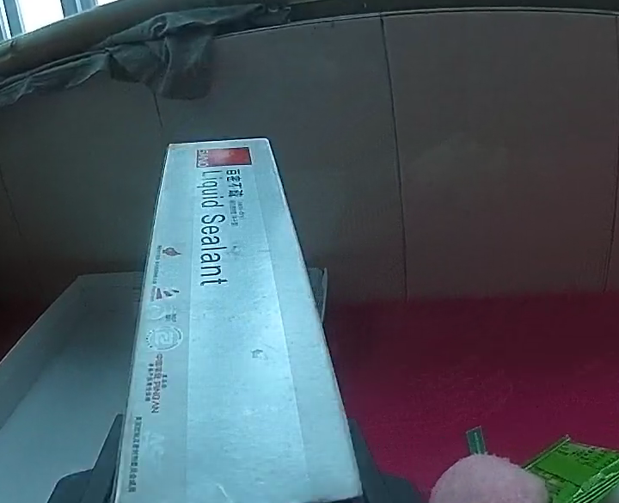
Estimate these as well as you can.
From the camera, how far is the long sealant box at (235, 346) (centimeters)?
That's 10.6 cm.

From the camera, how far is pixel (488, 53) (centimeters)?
That's 38.1 cm.

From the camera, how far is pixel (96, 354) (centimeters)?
That's 44.2 cm.

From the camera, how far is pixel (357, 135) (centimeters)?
That's 42.5 cm.

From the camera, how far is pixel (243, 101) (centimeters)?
That's 42.5 cm.

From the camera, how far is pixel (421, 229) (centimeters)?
That's 45.2 cm.

